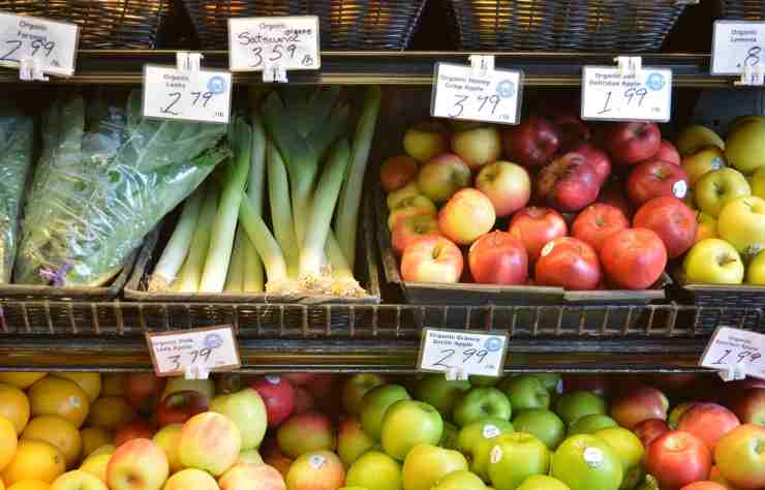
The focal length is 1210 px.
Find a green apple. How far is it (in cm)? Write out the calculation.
Position in the image: (409, 427)
Opposite edges: (380, 441), (437, 412)
Span in the image = √((437 − 380)² + (441 − 412)²) = 64 px
True span ≈ 7.5 cm
Depth = focal length × true span ÷ span in the image = 1210 × 7.5 ÷ 64 = 141.8 cm
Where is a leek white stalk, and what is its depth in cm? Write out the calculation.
Position in the image: (177, 245)
Opposite edges: (156, 292), (202, 186)
Span in the image = √((202 − 156)² + (292 − 186)²) = 116 px
True span ≈ 14.5 cm
Depth = focal length × true span ÷ span in the image = 1210 × 14.5 ÷ 116 = 151.2 cm
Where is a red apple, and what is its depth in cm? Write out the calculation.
Position in the image: (568, 265)
Opposite edges: (537, 261), (600, 269)
Span in the image = √((600 − 537)² + (269 − 261)²) = 64 px
True span ≈ 7.3 cm
Depth = focal length × true span ÷ span in the image = 1210 × 7.3 ÷ 64 = 138.0 cm
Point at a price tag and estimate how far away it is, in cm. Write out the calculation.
Position in the image: (193, 350)
Opposite edges: (150, 351), (238, 348)
Span in the image = √((238 − 150)² + (351 − 348)²) = 88 px
True span ≈ 10.0 cm
Depth = focal length × true span ÷ span in the image = 1210 × 10.0 ÷ 88 = 137.5 cm
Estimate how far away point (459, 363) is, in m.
1.392
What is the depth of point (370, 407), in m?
1.492
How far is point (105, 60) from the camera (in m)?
1.311
